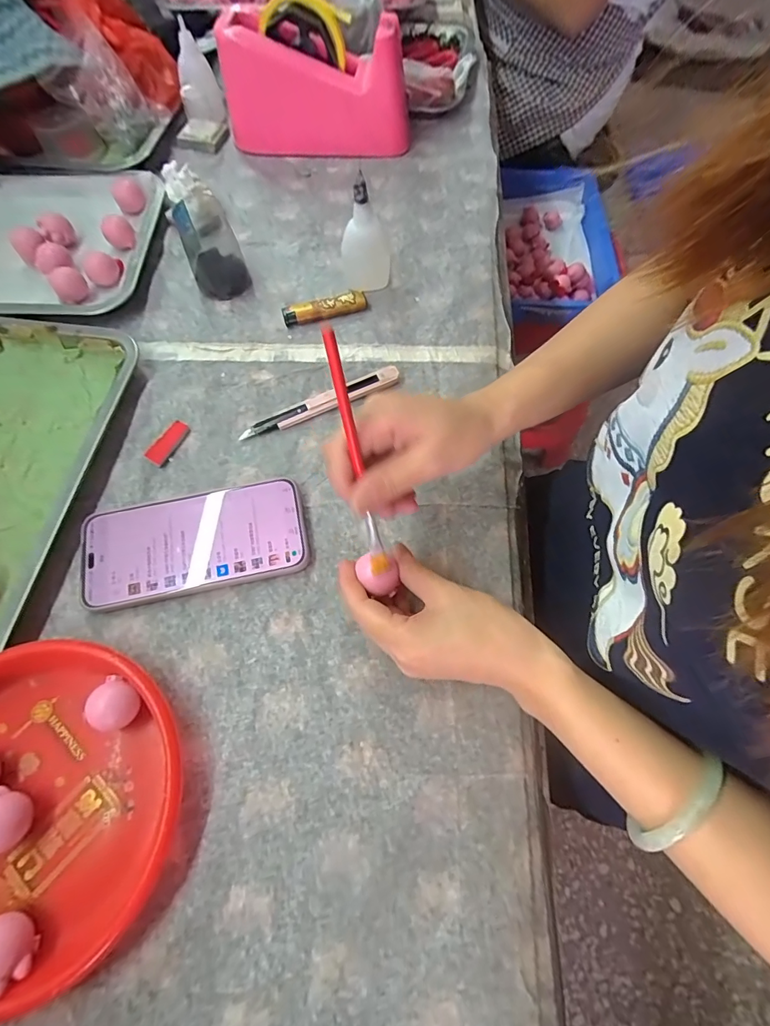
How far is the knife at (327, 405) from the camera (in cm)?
38.3
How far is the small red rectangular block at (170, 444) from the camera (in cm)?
36.6
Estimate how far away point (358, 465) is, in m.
0.234
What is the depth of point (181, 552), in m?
0.328
